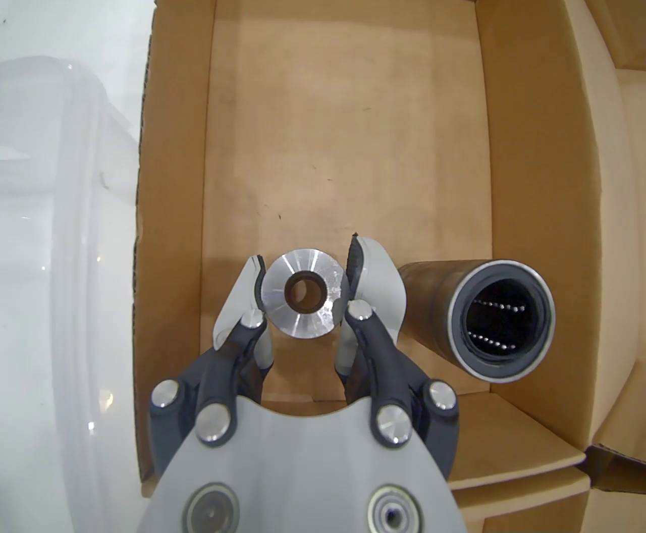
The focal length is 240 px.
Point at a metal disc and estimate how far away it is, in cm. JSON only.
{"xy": [310, 265], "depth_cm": 11.1}
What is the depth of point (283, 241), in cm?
16.1
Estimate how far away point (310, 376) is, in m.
0.160
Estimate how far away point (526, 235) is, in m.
0.146
